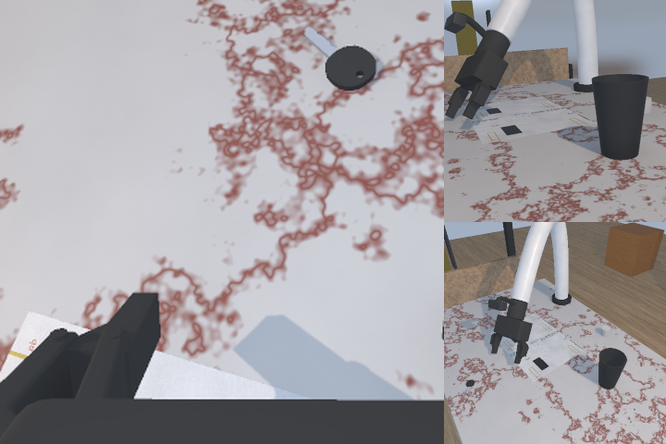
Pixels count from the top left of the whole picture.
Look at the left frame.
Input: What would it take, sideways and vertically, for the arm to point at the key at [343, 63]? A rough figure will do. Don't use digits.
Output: right by two centimetres; up by nine centimetres
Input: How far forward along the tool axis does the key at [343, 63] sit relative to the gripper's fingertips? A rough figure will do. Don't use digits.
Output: nine centimetres
